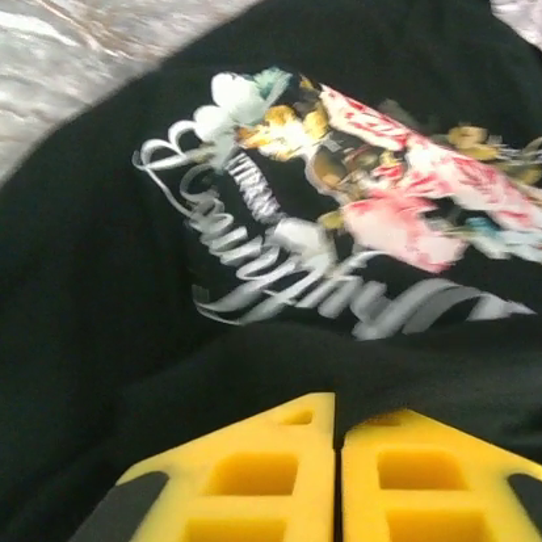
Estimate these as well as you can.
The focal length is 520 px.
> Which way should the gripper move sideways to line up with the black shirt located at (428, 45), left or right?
right
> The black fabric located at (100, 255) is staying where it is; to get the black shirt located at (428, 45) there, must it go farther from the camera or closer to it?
closer
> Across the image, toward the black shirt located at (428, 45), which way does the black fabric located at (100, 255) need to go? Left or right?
right
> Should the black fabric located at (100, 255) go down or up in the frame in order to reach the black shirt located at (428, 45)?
up
